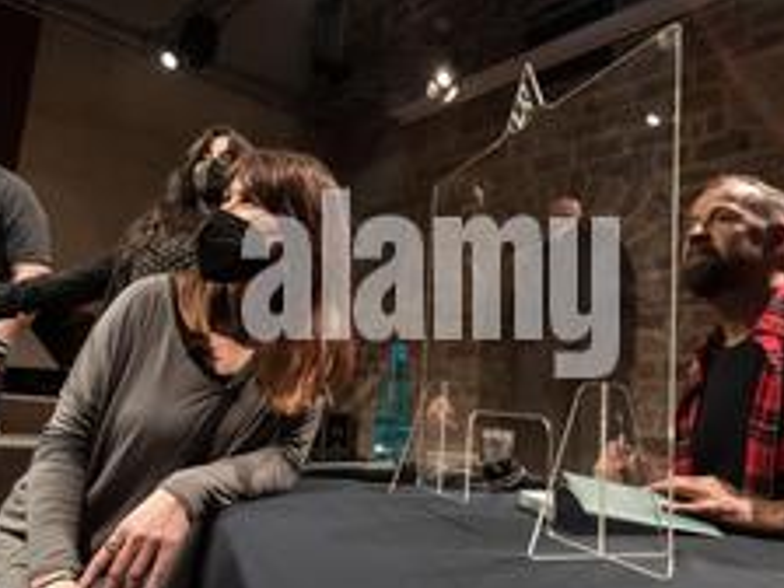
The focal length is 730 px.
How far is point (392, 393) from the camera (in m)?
1.94
